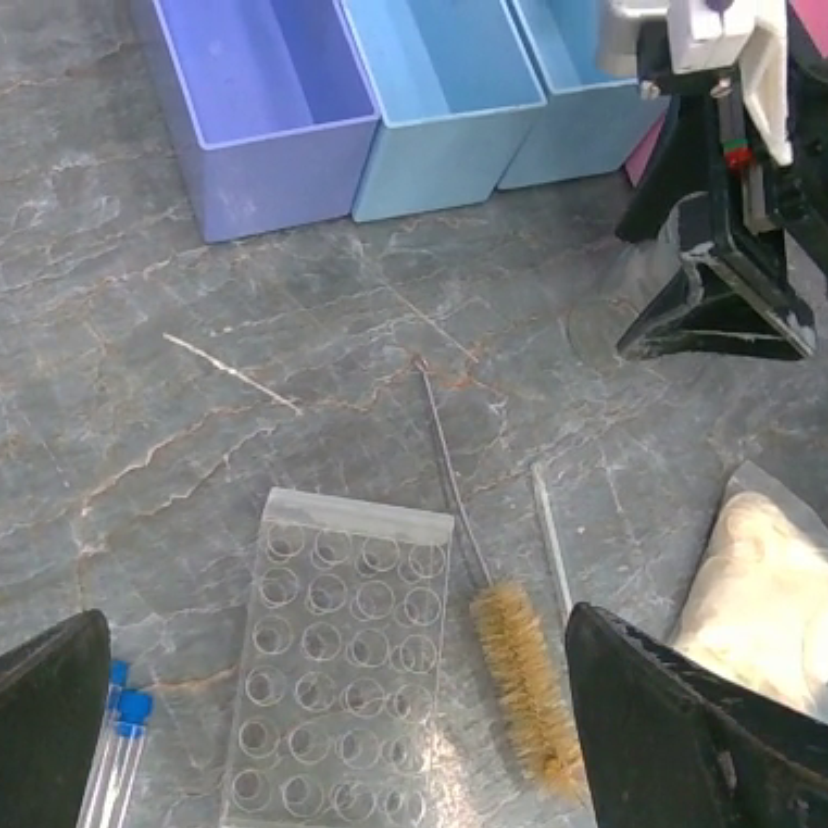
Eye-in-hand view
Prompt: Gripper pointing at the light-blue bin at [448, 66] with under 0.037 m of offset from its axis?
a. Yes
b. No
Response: b

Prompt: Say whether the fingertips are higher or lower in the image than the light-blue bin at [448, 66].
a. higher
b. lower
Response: b

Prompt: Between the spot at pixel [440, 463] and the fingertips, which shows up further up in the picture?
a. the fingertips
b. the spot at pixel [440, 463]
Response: b

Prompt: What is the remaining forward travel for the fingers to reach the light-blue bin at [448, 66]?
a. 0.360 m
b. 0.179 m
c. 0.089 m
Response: a

